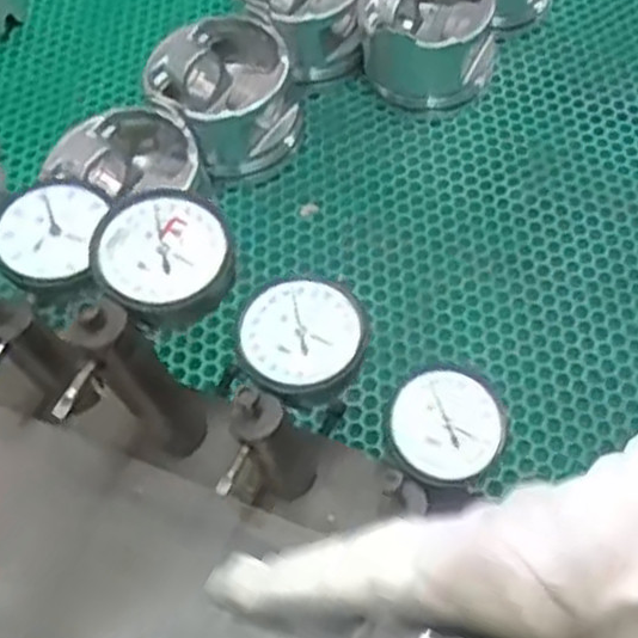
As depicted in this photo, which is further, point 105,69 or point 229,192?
point 105,69

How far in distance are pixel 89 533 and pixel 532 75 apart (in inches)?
21.35

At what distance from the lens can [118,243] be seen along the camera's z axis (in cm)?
38.7

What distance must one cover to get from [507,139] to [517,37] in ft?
0.437

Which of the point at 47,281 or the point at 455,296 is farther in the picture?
the point at 455,296

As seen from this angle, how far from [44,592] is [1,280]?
0.464ft

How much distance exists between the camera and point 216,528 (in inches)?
16.95

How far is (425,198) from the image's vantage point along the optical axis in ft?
2.307

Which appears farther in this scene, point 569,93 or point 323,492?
point 569,93

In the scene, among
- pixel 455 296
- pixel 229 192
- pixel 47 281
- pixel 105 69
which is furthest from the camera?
pixel 105 69

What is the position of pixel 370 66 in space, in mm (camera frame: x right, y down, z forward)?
(43, -206, 745)

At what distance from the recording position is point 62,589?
439 millimetres

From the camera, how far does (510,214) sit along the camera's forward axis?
0.684 metres

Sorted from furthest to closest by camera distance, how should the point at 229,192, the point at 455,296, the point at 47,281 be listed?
the point at 229,192
the point at 455,296
the point at 47,281

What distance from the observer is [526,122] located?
750 millimetres

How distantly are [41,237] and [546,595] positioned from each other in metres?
0.292

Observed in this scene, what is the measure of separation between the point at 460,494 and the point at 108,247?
0.179m

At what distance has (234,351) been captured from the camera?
1.299 ft

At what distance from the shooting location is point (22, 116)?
2.727 feet

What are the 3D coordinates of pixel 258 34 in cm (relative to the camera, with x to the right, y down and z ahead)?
(-4.5, -21.8, 71.1)

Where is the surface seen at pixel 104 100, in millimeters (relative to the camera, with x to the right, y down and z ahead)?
(-180, -187, 818)

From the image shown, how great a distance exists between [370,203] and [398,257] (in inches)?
2.21

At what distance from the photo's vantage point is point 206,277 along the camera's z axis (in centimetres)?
38.1
